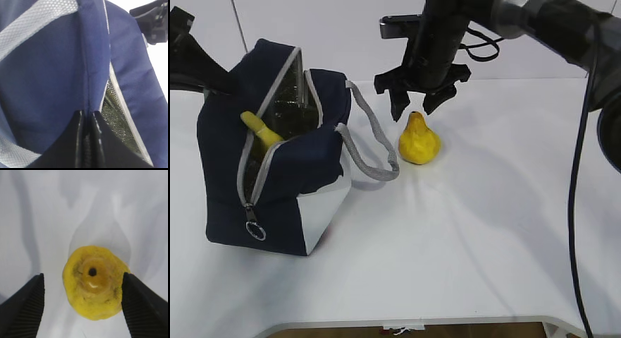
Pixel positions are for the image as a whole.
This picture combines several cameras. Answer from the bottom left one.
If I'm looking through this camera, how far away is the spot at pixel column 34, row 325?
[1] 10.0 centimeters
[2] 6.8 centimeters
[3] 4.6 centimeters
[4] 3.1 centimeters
1
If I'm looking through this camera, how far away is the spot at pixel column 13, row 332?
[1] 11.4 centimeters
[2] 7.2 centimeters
2
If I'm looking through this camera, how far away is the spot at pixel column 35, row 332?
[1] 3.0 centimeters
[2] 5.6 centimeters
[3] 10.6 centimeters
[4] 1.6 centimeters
3
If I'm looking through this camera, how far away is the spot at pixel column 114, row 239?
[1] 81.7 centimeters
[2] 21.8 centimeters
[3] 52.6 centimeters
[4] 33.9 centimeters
2
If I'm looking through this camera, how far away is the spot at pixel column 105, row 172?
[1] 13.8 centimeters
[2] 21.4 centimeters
2
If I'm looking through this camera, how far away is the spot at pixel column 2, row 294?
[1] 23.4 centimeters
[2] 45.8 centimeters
1
